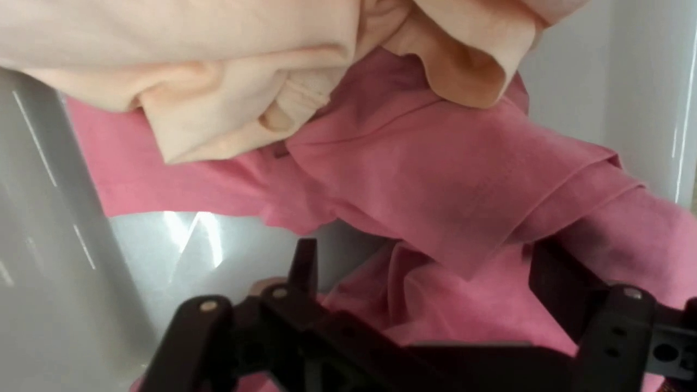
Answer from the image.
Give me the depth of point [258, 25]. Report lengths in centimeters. That's 11.6 cm.
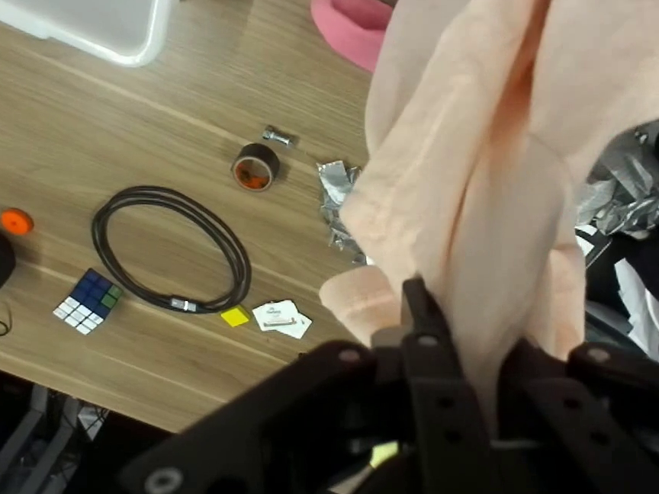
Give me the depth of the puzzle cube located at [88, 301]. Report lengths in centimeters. That's 83.9 cm.
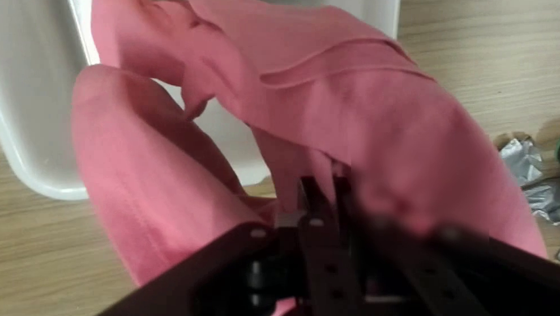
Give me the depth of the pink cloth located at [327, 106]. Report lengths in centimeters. That's 15.7 cm.
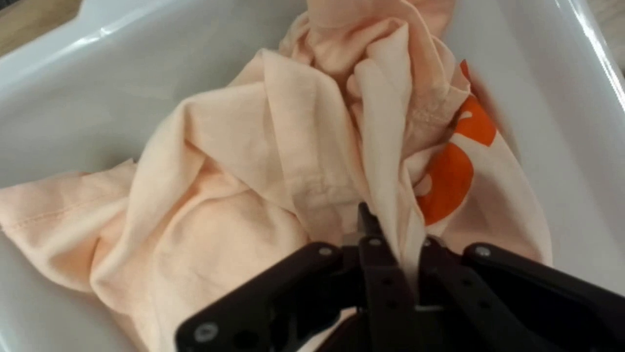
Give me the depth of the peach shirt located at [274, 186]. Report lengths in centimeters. That's 18.4 cm.
